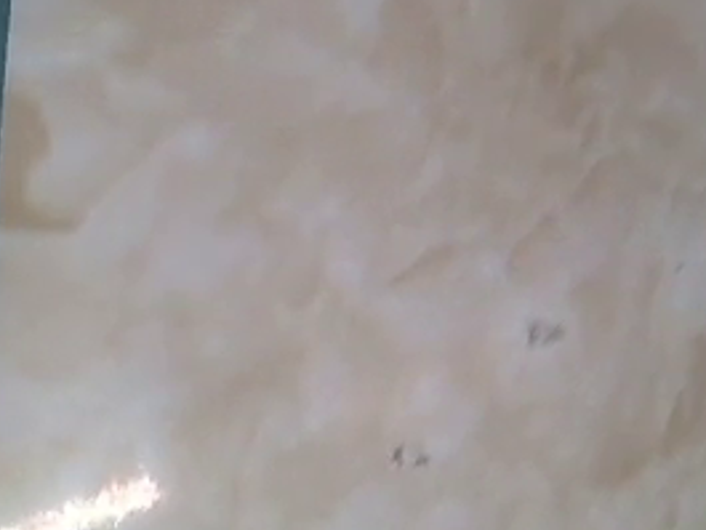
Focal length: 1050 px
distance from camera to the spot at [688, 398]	13 in
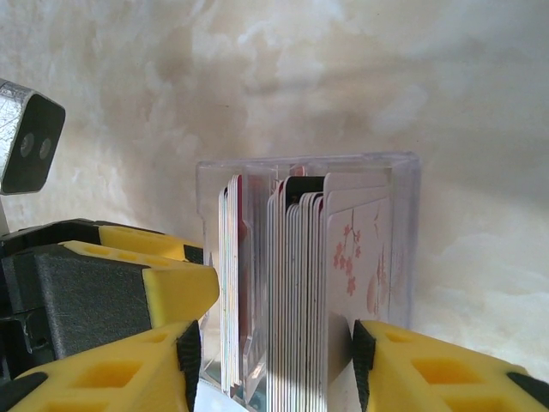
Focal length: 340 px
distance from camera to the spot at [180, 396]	3 in
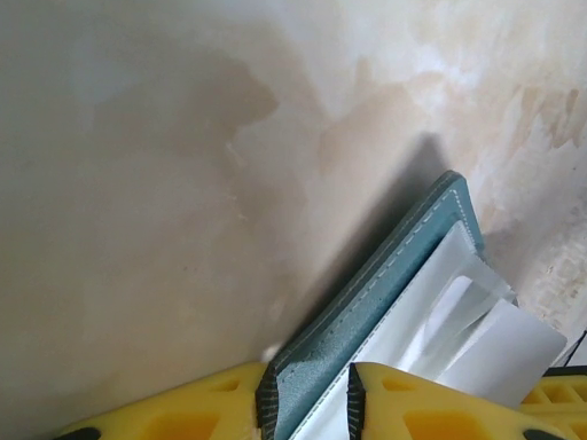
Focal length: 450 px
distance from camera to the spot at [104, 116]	2 in
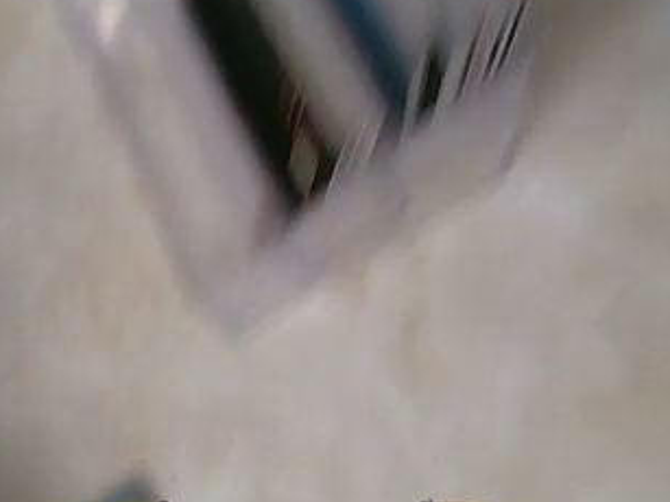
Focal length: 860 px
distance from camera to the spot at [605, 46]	9 in
